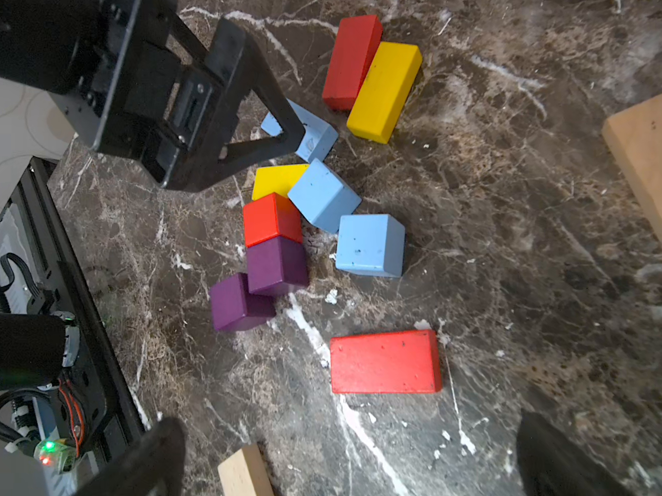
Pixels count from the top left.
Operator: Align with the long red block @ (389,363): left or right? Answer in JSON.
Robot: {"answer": "right"}
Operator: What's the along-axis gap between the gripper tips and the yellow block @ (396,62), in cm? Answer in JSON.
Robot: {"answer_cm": 18.5}
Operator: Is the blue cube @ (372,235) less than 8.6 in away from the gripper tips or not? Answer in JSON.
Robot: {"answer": true}
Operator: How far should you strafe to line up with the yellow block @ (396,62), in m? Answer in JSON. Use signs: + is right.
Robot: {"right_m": 0.029}
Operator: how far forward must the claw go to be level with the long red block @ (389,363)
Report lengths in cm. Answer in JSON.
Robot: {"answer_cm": 7.4}
